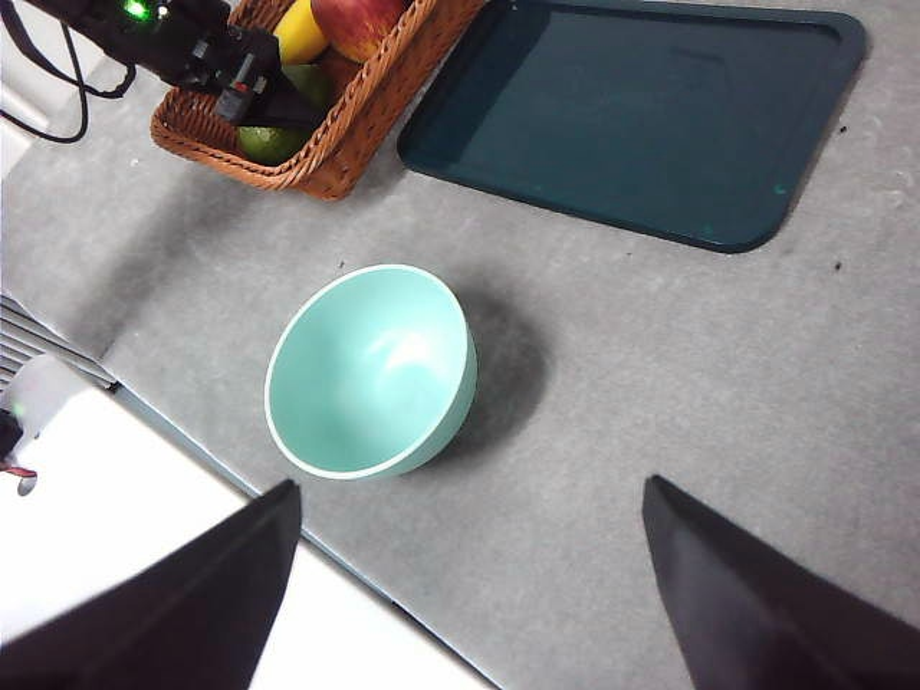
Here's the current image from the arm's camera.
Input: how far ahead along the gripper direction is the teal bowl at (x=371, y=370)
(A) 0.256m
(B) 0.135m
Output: A
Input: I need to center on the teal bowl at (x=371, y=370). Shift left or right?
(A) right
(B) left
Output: B
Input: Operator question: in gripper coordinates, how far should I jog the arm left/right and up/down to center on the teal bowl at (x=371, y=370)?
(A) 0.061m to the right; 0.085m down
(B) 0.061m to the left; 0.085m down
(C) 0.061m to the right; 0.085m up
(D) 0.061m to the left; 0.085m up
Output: B
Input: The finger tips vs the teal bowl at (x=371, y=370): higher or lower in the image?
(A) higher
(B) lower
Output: B
